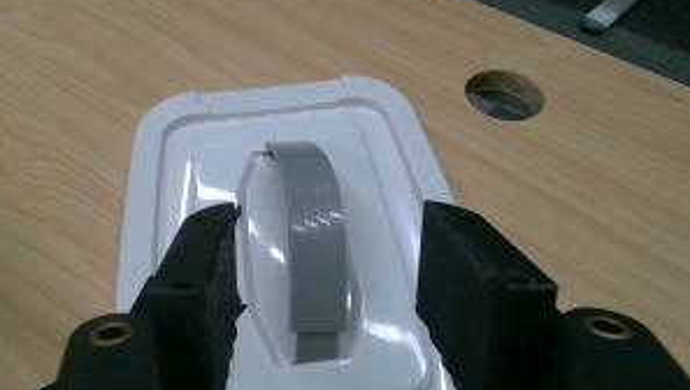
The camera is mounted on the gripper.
Prompt: Determine whether the surface at (644, 337) is positioned at a distance of less than 5 centimeters from the camera. Format: JSON
Response: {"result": false}

Prompt: Determine whether the surface at (468, 360) is positioned at a distance of less than 6 centimeters from the camera. Format: JSON
Response: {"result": false}

Prompt: Determine whether the surface at (154, 230) is positioned at a distance of less than 10 centimeters from the camera. Format: JSON
Response: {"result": false}

Prompt: Determine whether the surface at (593, 256) is positioned at a distance of less than 10 centimeters from the camera. Format: JSON
Response: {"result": false}

Prompt: Determine whether the surface at (379, 333) is positioned at a distance of less than 13 centimeters from the camera. Format: JSON
Response: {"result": false}

Prompt: Determine whether the surface at (233, 63) is positioned at a distance of less than 73 centimeters from the camera. Format: JSON
Response: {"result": true}

Prompt: How far apart, point to point, are the surface at (233, 63) and the surface at (154, 230)? Give it in cm. Roughly is fine. Format: JSON
Response: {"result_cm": 15}

